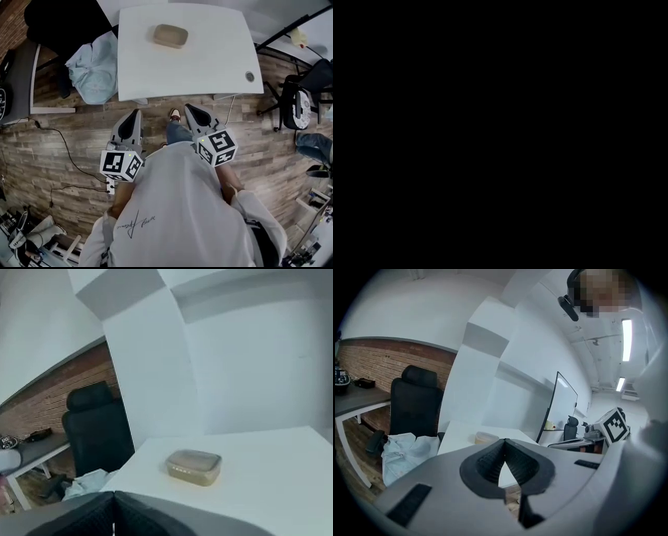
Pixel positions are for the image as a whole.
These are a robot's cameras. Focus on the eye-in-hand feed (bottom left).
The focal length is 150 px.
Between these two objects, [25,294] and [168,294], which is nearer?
[168,294]

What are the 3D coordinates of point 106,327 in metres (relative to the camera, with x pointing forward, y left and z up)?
(0.763, 0.309, 0.425)

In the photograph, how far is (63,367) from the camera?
1.139 meters

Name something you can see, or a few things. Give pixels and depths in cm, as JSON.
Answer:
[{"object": "box", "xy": [193, 465], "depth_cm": 44.0}]

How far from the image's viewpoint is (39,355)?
1.017 m

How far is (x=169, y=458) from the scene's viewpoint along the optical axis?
48.9 centimetres

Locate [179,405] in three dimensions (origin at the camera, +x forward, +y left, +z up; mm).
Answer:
(751, -63, -14)

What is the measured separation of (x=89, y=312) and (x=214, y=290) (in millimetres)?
743

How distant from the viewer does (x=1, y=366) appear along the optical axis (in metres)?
1.278

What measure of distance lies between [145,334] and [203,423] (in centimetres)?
51.0

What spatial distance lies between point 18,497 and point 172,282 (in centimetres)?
158.7

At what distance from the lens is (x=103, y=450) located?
898 mm

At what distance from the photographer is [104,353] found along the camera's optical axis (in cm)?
100.8

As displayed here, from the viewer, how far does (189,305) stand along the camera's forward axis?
0.800m

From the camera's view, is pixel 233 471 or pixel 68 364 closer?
pixel 233 471

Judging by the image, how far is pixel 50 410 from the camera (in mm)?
1323

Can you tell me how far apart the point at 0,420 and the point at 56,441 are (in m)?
2.615

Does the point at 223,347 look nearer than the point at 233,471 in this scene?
No
